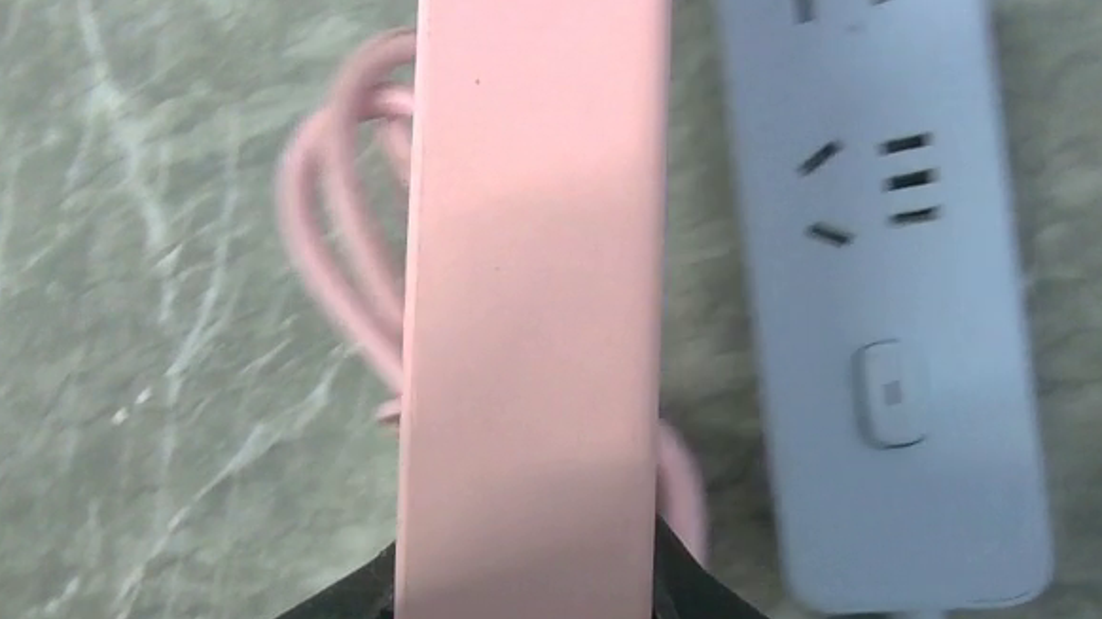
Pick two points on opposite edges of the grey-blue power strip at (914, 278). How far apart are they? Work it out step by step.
True span ≈ 4.4 cm
Edges: (753, 297), (1020, 267)
Apparent span = √((1020 − 753)² + (297 − 267)²) = 269 px
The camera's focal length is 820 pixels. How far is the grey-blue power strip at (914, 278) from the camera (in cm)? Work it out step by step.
Depth = focal length × true span ÷ apparent span = 820 × 4.4 ÷ 269 = 13.4 cm
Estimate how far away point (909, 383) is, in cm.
14.0
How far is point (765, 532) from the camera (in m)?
0.176
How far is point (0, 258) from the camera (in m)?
0.252
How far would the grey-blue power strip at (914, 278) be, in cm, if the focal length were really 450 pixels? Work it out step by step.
Depth = focal length × true span ÷ apparent span = 450 × 4.4 ÷ 269 = 7.4 cm
